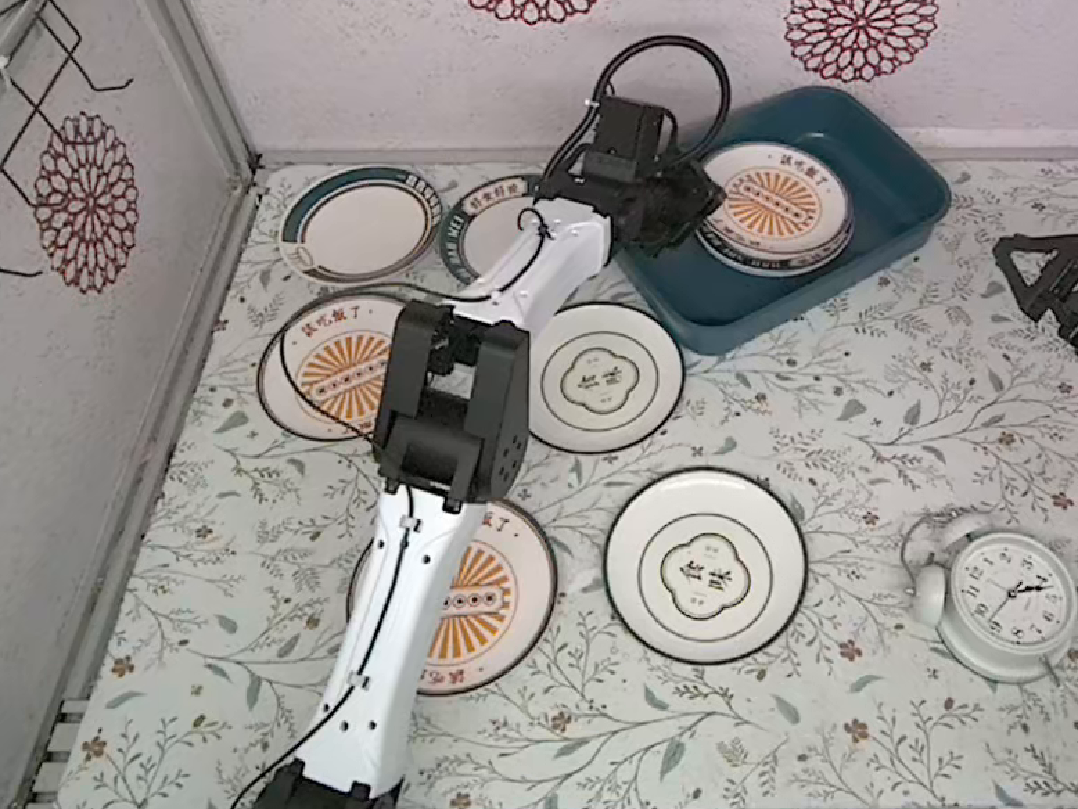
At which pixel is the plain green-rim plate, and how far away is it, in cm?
(352, 220), 117.8 cm
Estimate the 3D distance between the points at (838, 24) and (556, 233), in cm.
50.8
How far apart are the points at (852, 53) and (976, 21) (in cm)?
14.1
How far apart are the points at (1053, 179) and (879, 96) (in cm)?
23.0
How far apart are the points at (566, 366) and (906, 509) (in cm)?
36.2
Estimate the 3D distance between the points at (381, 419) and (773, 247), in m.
0.512
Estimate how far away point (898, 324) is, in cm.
109.0
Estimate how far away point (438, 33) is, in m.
1.152
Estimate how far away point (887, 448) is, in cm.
100.3
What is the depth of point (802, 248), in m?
1.104
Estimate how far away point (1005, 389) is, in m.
1.039
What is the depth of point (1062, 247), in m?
0.716
